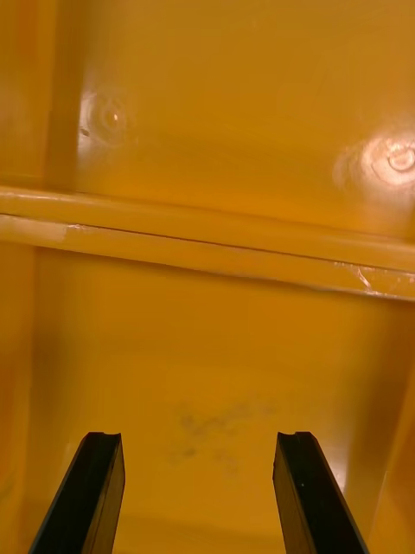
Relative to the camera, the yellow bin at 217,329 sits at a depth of 26.3 cm.
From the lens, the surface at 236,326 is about 26.2 cm away.
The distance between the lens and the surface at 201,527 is 29.1 cm.
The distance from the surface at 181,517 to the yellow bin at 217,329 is 17.1 cm.
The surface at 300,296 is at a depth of 25.8 cm.
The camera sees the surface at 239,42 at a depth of 23.1 cm.
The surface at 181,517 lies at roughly 29.0 cm from the camera.
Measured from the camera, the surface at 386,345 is 26.2 cm away.
